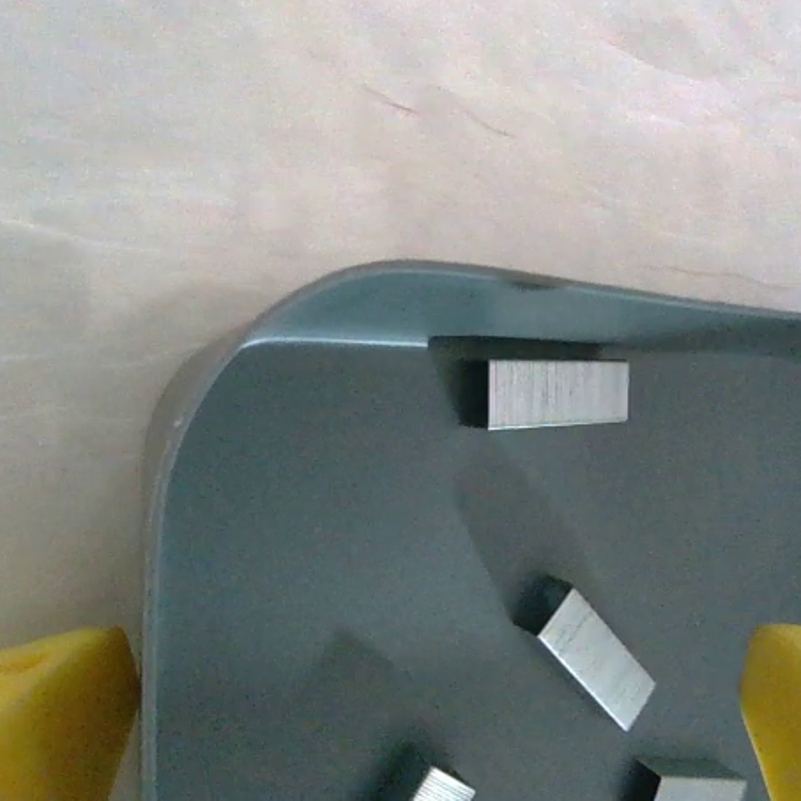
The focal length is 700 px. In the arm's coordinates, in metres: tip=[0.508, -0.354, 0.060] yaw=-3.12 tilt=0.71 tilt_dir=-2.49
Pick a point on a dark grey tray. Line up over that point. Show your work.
Dark grey tray: pixel (349, 540)
Going straight down, the gripper lands at: (338, 602)
Offset right in the image ~ 0.002 m
Offset up in the image ~ 0.011 m
Image right, in the arm's axes = (cos(yaw), sin(yaw)) = (cos(-3.12), sin(-3.12)) = (-1.000, -0.022)
Image up, in the arm's axes = (-sin(yaw), cos(yaw)) = (0.022, -1.000)
Move = offset right * image right + offset up * image up = 0.002 * (-1.000, -0.022) + 0.011 * (0.022, -1.000) = (-0.002, -0.011) m
Target = tip + move = (0.508, -0.354) + (-0.002, -0.011) = (0.506, -0.365) m
Distance to move = sqrt((-0.002)**2 + (-0.011)**2) = 0.011 m
Lined up already (within 0.02 m)? 0.011 < 0.02, so yes
